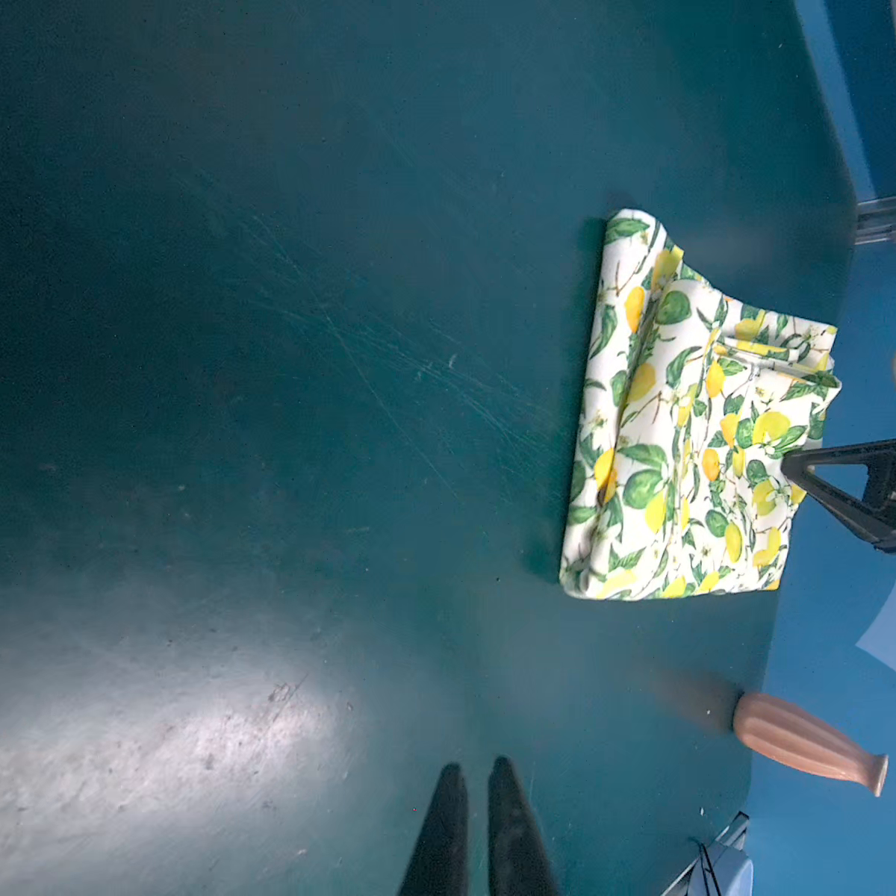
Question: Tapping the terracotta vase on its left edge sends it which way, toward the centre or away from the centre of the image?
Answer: Away from the centre.

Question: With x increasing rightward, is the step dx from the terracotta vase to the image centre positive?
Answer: No.

